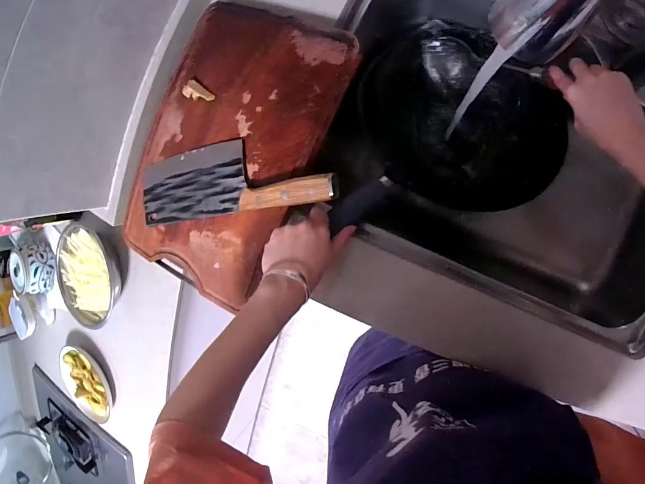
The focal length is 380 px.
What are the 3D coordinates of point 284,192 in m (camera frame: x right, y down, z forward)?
(-0.046, -0.059, 0.446)

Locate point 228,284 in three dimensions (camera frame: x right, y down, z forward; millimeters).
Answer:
(-132, 57, 510)

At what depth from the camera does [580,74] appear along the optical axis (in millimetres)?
282

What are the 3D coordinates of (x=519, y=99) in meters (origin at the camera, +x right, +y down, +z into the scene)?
(0.331, -0.257, 0.559)

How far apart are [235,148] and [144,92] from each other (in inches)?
7.52

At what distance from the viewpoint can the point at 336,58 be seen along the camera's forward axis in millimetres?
427

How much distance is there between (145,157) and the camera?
53.6cm

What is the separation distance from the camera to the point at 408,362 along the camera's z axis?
19.20 inches

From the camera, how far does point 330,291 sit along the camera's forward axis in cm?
49.2

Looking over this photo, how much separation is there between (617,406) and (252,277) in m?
0.558

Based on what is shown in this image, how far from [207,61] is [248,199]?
0.221 metres

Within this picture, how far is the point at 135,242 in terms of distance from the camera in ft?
1.841

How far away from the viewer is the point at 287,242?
419 mm

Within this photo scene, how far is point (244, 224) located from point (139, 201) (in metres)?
0.203

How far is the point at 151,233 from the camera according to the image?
544 millimetres

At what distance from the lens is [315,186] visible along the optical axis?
1.404 feet
